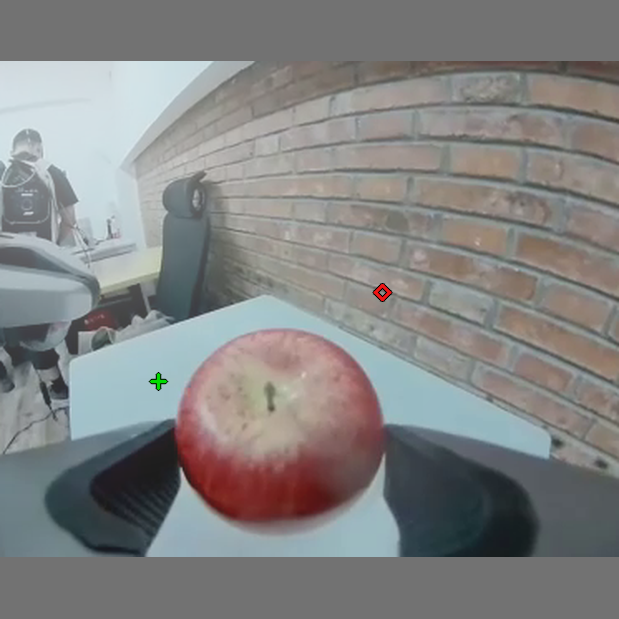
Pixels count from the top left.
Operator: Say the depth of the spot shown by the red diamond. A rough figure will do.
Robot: 0.53 meters
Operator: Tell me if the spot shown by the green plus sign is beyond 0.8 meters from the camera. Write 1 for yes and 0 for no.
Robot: 0
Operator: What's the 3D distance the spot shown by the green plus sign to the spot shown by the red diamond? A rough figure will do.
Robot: 0.49 meters
